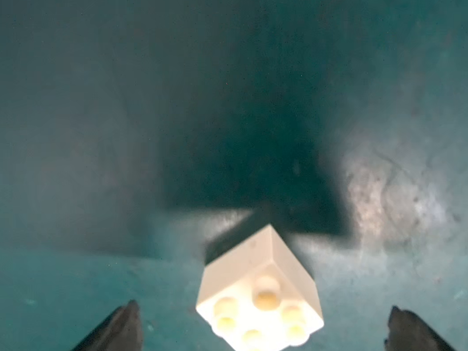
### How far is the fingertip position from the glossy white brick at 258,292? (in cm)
1.2 cm

